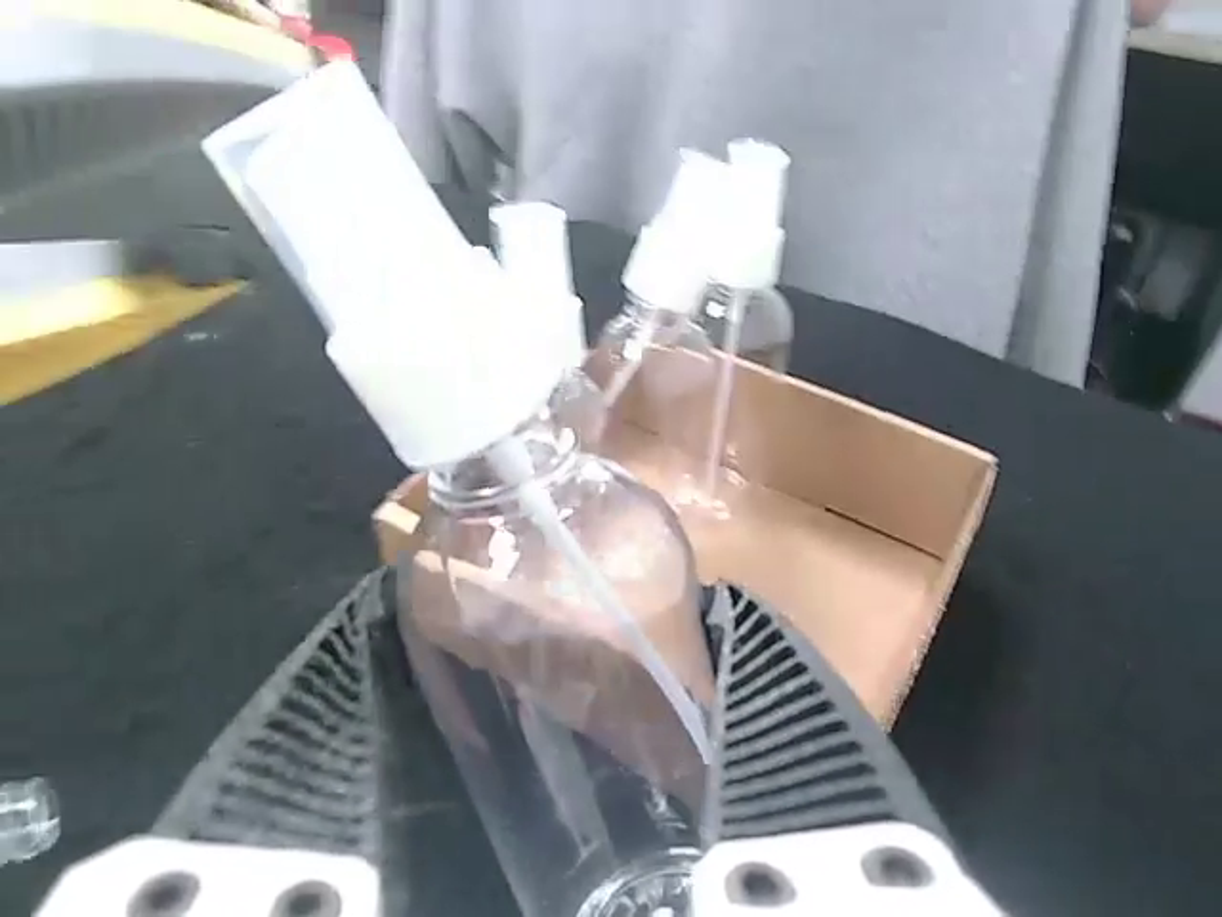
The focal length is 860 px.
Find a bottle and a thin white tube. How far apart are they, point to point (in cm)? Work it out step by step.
Bottle: at (548, 616), depth ~ 10.9 cm
Thin white tube: at (510, 459), depth ~ 10.3 cm
Difference in the image plane ~ 2.0 cm
Depth difference = 10.9 - 10.3 = 0.6 cm
Straight-line distance = sqrt(difference in the image plane**2 + depth difference**2) = sqrt(2.0**2 + 0.6**2) = 2.1 cm
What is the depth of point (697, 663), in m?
0.117
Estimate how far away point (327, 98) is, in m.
0.085
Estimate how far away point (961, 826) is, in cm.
24.4
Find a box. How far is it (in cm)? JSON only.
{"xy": [860, 514], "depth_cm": 34.1}
